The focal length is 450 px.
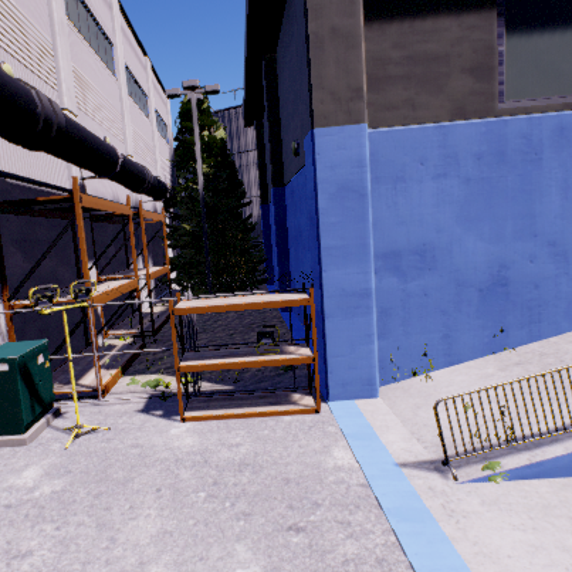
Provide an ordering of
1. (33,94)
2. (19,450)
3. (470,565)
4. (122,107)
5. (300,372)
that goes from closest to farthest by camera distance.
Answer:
(470,565) < (19,450) < (33,94) < (300,372) < (122,107)

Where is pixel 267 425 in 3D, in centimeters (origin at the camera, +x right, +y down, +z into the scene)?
(-37, 243, 792)

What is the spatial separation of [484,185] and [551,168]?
1237 mm

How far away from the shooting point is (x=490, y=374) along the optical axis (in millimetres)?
8736

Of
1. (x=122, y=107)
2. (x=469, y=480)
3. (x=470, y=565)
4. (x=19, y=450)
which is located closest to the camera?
(x=470, y=565)

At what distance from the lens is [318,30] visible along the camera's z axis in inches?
317

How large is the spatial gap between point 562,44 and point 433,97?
252 centimetres

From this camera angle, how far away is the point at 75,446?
7.24 meters

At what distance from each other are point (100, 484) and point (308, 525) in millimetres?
2988

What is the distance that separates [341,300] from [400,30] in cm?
502

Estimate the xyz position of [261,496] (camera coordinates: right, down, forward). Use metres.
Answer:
(-0.34, 2.68, 5.77)

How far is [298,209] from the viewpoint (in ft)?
47.7

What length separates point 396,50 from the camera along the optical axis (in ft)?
28.6

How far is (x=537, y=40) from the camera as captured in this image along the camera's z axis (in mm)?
9105

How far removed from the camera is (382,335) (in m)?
9.30

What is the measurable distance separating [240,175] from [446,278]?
80.1 feet

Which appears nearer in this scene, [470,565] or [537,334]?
[470,565]

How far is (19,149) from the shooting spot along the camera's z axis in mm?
10309

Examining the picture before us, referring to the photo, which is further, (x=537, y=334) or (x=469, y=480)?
(x=537, y=334)

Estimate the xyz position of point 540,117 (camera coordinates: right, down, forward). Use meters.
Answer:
(4.57, -3.10, 9.14)

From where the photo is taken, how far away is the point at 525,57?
29.9 feet

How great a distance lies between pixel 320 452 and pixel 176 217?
2161cm

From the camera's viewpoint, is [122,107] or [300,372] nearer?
[300,372]
